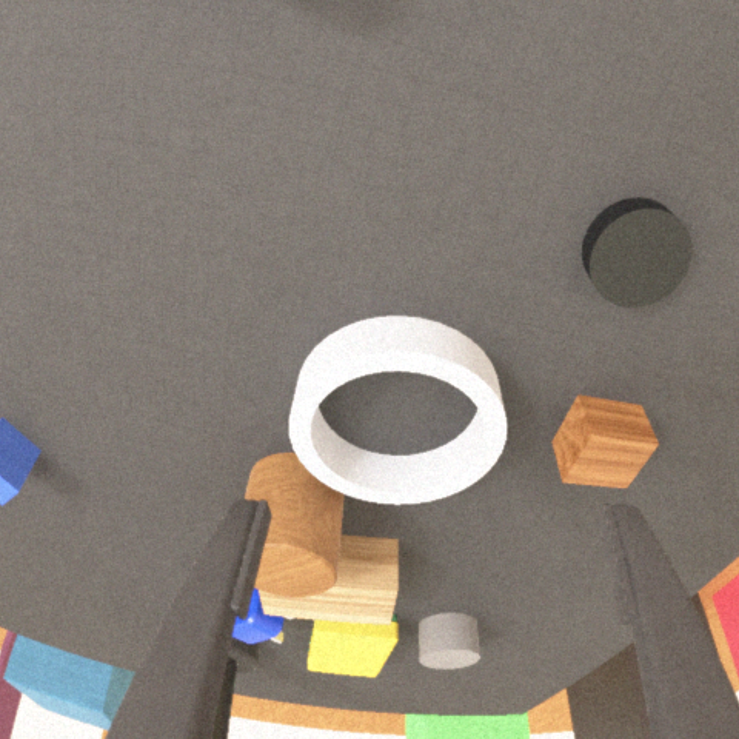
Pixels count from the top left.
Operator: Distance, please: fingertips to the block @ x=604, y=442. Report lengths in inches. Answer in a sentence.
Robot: The distance from the fingertips to the block @ x=604, y=442 is 5.4 inches.
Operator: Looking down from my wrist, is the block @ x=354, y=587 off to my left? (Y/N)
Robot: Y
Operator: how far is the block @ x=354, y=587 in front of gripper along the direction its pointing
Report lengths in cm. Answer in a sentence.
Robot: The approach-axis offset between the TCP and the block @ x=354, y=587 is 7.7 centimeters.
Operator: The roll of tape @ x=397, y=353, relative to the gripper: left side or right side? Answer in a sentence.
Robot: The lateral correction needed for the roll of tape @ x=397, y=353 is to the left.
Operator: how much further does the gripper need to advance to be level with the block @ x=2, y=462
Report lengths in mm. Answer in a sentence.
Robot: For the fingertips to be even with the block @ x=2, y=462, the arm must advance 75 millimeters.
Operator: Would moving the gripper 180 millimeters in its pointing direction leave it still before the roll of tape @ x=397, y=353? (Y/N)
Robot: N
